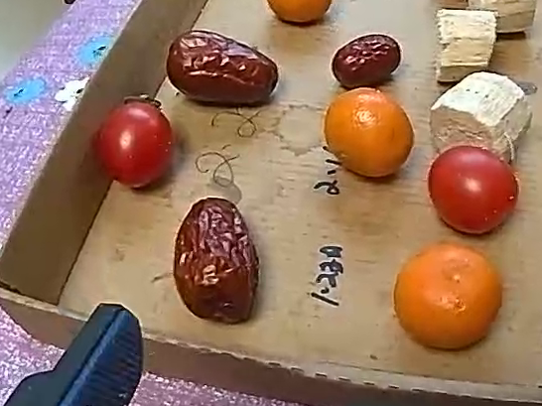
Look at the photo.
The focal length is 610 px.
### Is the tomato @ <472, 183> narrow enough for the robot's fingers, which open to 2.5 inches? Return a boolean.
true

### in the frame, does the date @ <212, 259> sit left or right of the orange @ <450, 291>?
left

### Compared to the orange @ <450, 291>, is the cardboard tray @ <323, 339> more to the left or to the right in this photo?
left

### With the date as reference, answer right or left: where is the tomato @ <472, 183> in the image?
right

